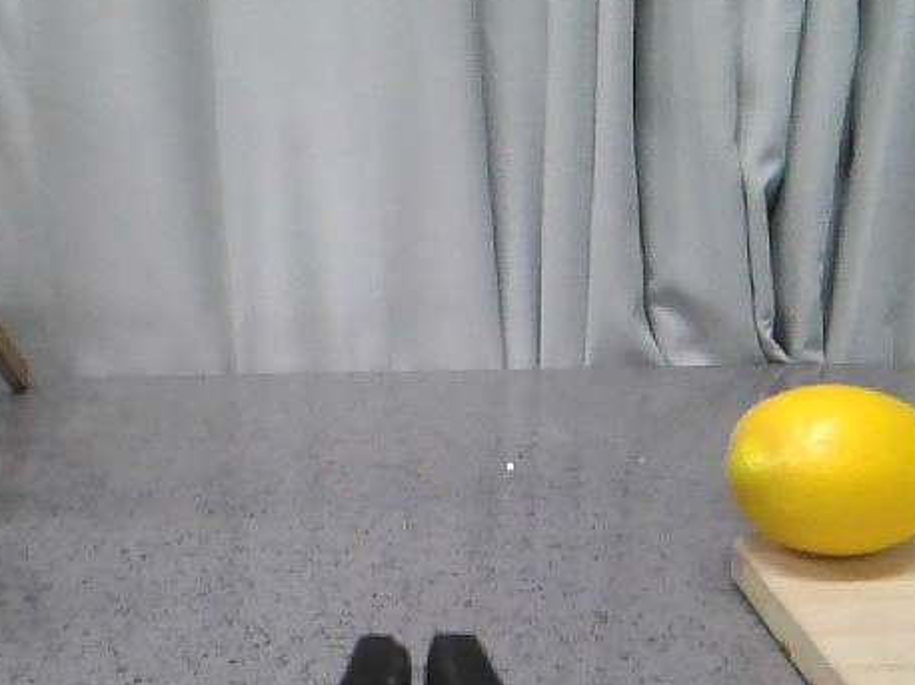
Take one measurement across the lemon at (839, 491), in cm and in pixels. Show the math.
True span ≈ 6.2 cm
Opposite edges: (839, 384), (839, 554)
Apparent span = 554 - 384 = 170 px
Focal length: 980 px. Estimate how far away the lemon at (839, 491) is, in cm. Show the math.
Depth = focal length × true span / apparent span = 980 × 6.2 / 170 = 35.7 cm
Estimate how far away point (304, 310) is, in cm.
72.1
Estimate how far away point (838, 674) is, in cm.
30.6
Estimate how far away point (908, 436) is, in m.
0.349
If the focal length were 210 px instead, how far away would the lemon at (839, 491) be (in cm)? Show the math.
Depth = focal length × true span / apparent span = 210 × 6.2 / 170 = 7.7 cm
